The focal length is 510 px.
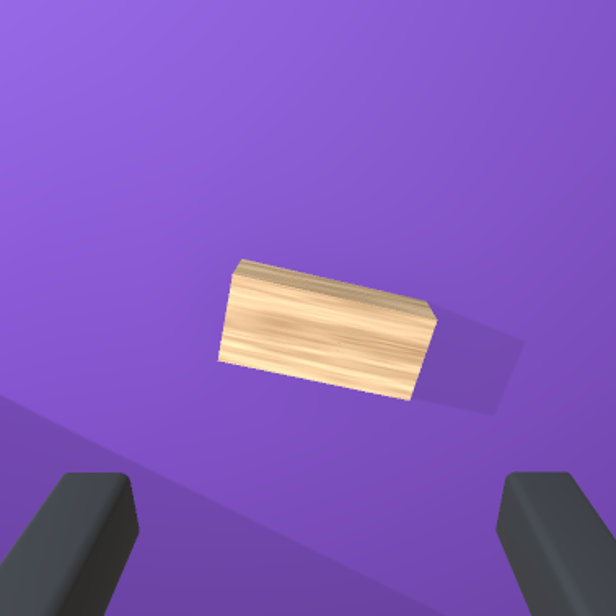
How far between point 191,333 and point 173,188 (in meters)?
0.063

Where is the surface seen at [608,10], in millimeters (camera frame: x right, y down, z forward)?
(107, -106, 187)

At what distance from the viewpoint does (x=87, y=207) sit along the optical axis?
0.216 meters

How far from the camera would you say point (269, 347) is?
0.208 m

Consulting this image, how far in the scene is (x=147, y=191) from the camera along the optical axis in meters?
0.213

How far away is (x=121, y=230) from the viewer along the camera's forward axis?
219mm

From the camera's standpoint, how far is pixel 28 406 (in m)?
0.248

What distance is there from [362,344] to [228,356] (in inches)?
2.14

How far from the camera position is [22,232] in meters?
0.220

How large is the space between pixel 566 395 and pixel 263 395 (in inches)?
5.68

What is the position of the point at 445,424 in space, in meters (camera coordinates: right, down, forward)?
(0.067, 0.057, 0.245)

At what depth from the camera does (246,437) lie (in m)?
0.250

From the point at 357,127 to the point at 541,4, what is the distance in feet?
0.250

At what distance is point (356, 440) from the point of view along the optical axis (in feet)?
0.818

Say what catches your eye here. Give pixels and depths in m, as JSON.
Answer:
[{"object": "block", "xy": [325, 330], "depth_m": 0.205}]
